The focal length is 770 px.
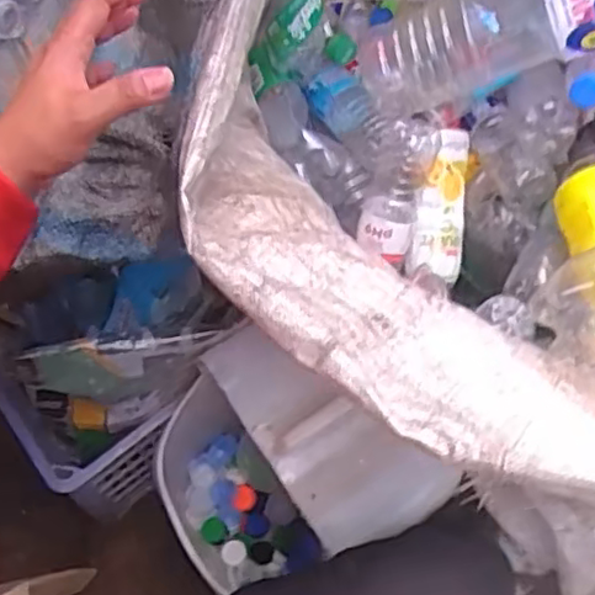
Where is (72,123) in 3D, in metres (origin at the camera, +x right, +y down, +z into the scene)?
(-0.113, -0.088, 0.378)

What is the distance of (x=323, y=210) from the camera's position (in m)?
0.730

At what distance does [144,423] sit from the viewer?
789mm

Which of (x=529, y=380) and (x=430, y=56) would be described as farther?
(x=430, y=56)

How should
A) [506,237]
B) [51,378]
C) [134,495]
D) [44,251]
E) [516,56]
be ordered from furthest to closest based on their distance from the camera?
[134,495]
[506,237]
[516,56]
[51,378]
[44,251]

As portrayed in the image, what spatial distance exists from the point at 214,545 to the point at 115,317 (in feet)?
1.195

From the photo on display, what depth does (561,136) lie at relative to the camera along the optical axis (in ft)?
2.639

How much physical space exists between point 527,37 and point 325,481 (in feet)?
1.564

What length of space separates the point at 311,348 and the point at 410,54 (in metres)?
0.476

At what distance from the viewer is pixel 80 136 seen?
0.384m

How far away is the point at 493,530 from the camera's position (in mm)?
955

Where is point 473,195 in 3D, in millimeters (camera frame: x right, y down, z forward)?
(206, -121, 931)

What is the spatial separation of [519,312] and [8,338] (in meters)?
0.473

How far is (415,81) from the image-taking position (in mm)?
861

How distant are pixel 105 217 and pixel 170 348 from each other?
0.144m

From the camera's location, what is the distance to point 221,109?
1.660 ft

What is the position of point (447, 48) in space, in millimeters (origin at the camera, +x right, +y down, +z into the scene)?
(157, -262, 826)

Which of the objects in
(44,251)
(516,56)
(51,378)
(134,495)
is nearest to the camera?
(44,251)

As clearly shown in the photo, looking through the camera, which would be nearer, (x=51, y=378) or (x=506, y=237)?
(x=51, y=378)

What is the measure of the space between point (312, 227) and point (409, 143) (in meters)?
0.226

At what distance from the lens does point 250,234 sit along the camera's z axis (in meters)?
0.566

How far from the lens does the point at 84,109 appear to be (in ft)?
1.242

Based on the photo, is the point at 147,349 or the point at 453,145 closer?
the point at 147,349
